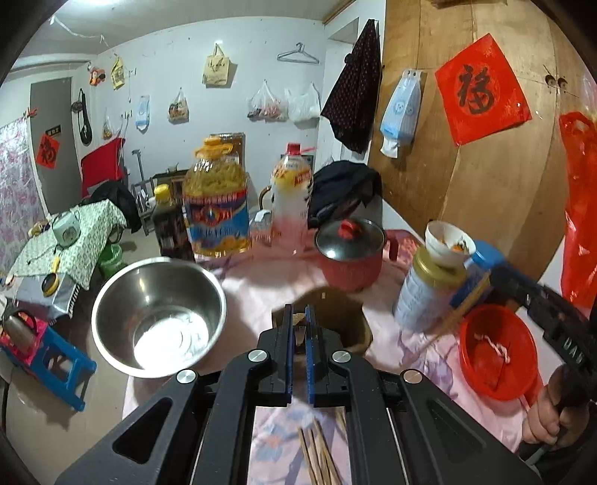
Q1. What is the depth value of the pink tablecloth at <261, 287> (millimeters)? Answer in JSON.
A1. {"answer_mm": 565}

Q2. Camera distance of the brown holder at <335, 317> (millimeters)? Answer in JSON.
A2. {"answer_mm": 347}

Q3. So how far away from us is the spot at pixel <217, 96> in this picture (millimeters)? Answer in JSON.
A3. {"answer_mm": 1818}

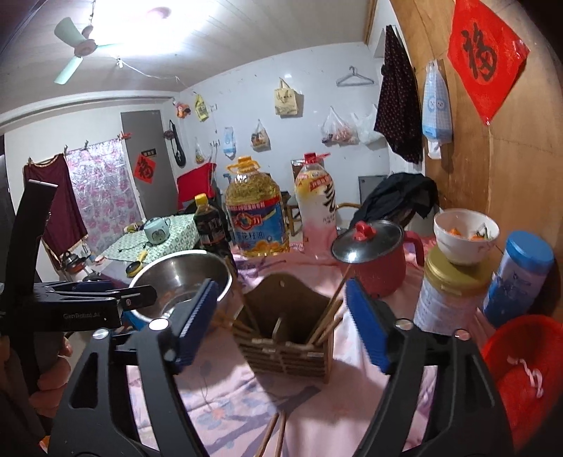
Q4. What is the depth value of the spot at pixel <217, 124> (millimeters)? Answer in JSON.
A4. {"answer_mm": 2571}

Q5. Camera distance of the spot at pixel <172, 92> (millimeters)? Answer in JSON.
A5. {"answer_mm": 2394}

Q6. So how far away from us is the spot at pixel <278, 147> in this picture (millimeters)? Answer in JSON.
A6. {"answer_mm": 2507}

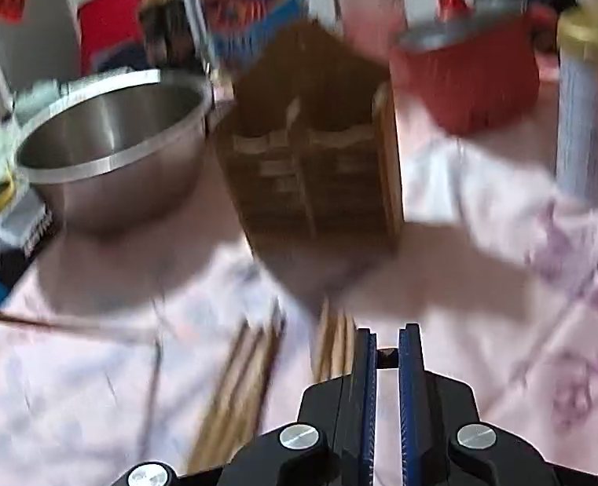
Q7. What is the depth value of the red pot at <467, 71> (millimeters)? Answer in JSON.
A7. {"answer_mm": 479}

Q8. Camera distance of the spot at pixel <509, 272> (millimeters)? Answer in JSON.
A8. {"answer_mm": 365}

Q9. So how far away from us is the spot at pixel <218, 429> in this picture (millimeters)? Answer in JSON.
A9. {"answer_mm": 319}

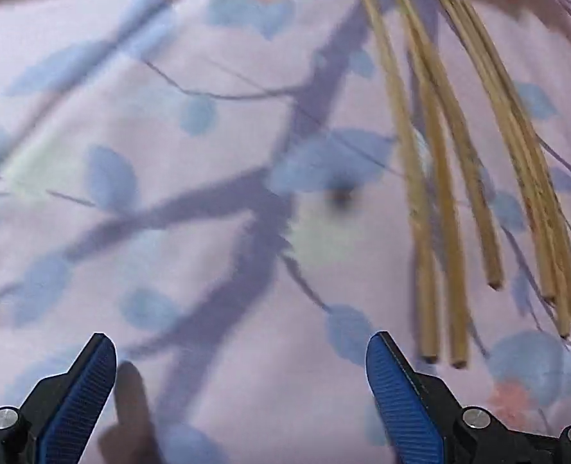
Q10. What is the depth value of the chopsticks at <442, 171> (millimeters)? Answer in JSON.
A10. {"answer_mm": 168}

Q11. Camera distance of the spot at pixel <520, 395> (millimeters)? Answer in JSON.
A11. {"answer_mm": 138}

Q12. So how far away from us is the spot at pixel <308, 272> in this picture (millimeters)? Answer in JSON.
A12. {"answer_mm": 144}

